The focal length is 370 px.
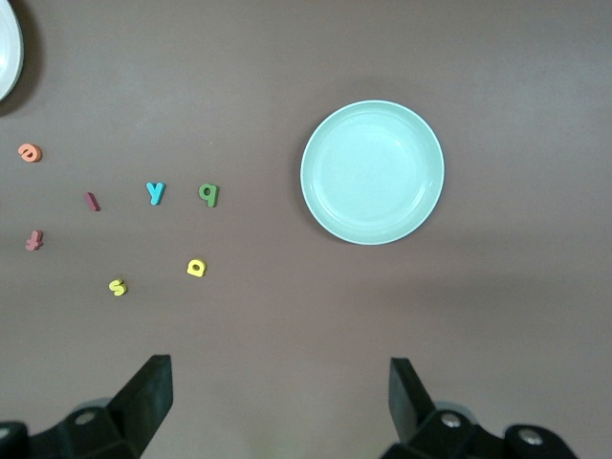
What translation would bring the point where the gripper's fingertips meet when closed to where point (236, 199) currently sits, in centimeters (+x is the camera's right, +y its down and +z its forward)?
(-9.5, -10.7, 38.5)

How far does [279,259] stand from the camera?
0.566 metres

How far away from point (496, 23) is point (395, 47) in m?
0.138

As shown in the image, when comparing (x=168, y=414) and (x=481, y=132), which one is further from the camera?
(x=168, y=414)

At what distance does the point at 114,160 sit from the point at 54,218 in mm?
134

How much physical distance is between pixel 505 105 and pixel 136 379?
1.835ft

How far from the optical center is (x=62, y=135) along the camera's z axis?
0.533 metres

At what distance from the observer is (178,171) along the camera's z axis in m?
0.541

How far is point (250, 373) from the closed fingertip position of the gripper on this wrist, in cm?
48.6

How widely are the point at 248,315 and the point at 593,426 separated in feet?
1.980

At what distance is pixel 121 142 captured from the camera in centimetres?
53.4

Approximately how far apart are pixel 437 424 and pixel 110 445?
0.087m

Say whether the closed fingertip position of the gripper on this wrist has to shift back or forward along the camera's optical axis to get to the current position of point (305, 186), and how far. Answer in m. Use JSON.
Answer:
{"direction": "forward", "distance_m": 0.358}

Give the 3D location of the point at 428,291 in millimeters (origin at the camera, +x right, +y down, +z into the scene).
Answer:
(186, 93, 572)

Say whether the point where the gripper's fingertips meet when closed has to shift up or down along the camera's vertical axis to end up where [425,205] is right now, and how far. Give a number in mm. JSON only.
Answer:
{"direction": "up", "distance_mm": 97}

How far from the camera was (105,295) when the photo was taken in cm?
58.5

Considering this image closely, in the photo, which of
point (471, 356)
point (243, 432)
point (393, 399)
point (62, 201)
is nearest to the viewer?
point (393, 399)

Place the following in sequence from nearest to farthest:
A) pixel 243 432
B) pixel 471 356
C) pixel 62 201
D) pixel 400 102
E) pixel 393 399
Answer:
pixel 393 399 → pixel 400 102 → pixel 62 201 → pixel 471 356 → pixel 243 432

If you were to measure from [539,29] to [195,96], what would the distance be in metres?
0.478

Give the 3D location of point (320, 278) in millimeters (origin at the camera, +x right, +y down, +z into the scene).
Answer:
(19, 74, 571)

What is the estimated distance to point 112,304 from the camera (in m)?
0.588

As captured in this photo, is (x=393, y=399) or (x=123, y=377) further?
(x=123, y=377)

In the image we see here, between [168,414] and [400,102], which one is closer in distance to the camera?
[400,102]

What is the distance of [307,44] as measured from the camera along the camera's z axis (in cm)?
50.2

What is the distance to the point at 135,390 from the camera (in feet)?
0.395

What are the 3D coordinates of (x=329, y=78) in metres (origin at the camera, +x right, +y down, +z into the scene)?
(0.029, -0.211, 0.511)

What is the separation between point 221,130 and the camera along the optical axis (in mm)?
528
